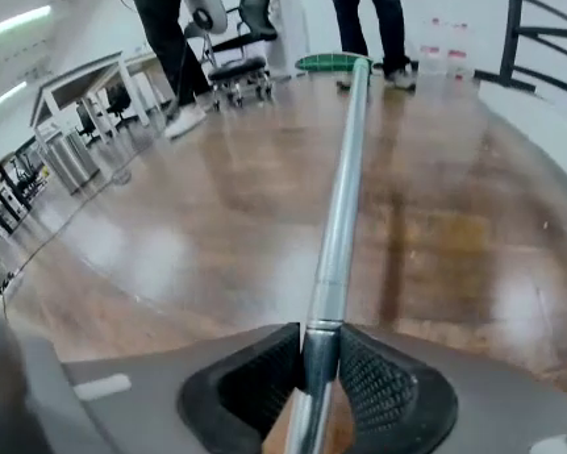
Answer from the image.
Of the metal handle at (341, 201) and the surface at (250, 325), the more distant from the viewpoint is the surface at (250, 325).
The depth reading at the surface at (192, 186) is 49.3 centimetres.
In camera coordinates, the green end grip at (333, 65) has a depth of 24.3 centimetres.
